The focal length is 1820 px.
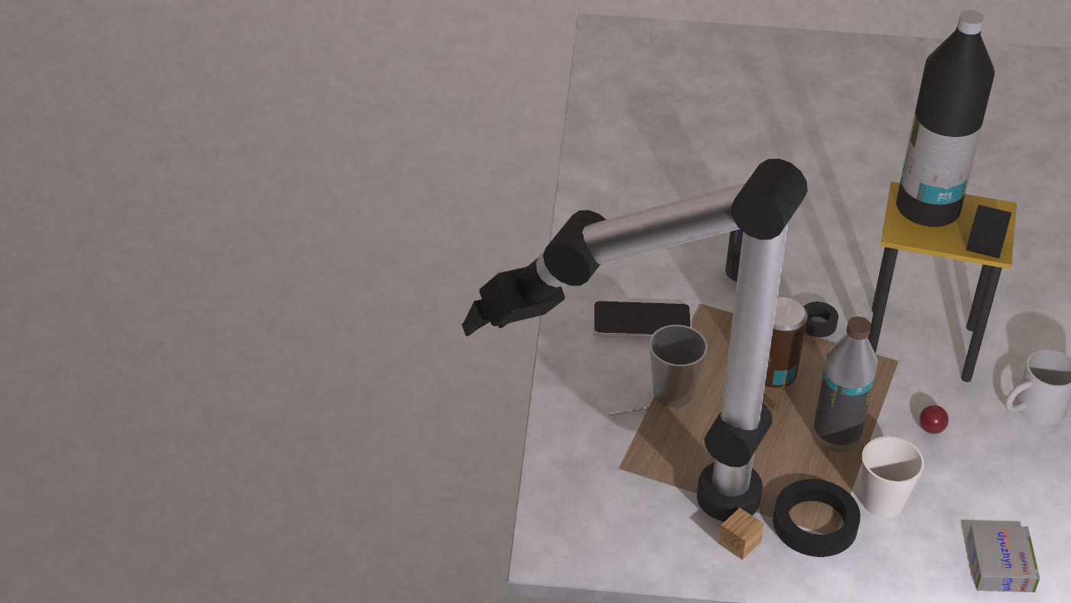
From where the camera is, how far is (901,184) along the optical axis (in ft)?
8.057

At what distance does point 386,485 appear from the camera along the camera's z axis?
11.700 ft

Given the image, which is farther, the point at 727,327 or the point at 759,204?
the point at 727,327

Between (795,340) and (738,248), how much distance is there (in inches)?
8.81

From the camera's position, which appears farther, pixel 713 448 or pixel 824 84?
pixel 824 84

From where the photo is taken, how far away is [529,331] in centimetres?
388.3

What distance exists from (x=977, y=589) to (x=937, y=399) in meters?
0.331

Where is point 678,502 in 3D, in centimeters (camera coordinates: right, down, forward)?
(18.9, 26.5, 240.0)

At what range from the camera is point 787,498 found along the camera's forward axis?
237.8 cm

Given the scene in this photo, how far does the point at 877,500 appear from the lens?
236.4 centimetres

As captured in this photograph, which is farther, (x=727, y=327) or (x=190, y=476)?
(x=190, y=476)

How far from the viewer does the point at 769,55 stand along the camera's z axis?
3122 millimetres

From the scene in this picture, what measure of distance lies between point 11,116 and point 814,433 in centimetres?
257.8

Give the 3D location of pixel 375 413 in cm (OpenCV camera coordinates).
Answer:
(-32.5, 22.8, 370.3)

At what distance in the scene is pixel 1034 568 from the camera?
2.296 metres

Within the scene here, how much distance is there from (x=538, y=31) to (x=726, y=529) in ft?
8.391

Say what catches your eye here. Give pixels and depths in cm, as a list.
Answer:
- can (786, 343): 248.6 cm
- bottle (846, 389): 238.4 cm

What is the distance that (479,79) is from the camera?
177.88 inches
